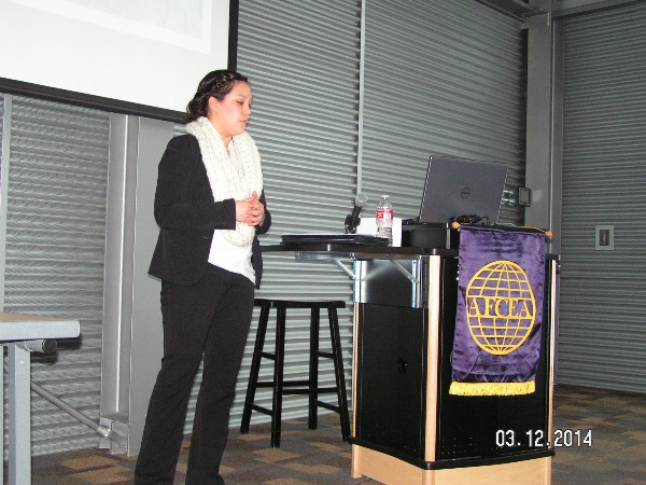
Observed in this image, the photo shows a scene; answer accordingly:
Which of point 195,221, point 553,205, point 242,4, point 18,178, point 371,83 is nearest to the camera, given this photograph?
point 195,221

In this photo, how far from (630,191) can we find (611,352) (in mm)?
1255

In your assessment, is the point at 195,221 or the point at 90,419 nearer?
the point at 195,221

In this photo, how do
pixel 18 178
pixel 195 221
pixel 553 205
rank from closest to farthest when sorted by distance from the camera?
pixel 195 221
pixel 18 178
pixel 553 205

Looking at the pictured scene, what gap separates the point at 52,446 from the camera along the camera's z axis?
3299 mm

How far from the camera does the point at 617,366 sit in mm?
5742

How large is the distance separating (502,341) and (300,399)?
6.40 feet

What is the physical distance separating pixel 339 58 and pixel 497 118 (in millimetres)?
1868

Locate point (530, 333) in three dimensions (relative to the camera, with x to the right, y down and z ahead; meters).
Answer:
(0.76, 0.33, 2.74)

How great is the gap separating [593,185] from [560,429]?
250cm

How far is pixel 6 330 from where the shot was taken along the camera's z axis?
1212 mm

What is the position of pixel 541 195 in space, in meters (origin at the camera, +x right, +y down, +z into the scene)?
(1.76, -0.38, 6.07)

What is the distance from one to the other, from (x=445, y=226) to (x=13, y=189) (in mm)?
1836

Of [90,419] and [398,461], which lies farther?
[90,419]

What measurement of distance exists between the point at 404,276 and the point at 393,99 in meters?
2.52

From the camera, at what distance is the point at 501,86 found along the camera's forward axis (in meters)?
6.06

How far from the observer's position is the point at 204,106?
8.42 feet

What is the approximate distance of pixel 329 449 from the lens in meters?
3.55

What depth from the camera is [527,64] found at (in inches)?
249

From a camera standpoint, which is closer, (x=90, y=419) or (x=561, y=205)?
(x=90, y=419)

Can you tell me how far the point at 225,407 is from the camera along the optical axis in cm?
248

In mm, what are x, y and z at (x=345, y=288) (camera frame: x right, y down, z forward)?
(139, 288, 4719)

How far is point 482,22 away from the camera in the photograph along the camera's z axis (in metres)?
5.90
